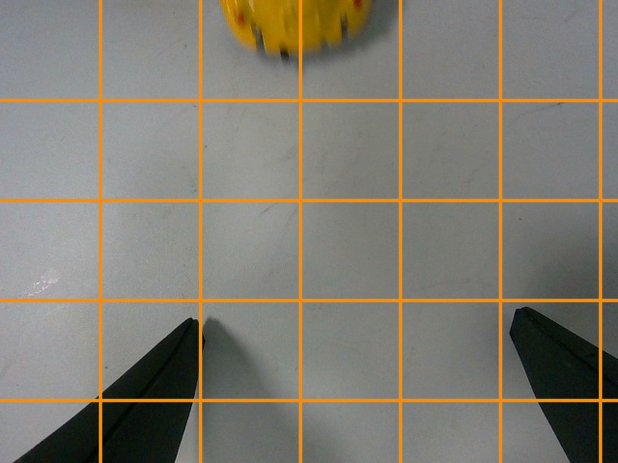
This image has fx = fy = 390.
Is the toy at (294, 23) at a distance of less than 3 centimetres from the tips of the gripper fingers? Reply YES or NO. NO
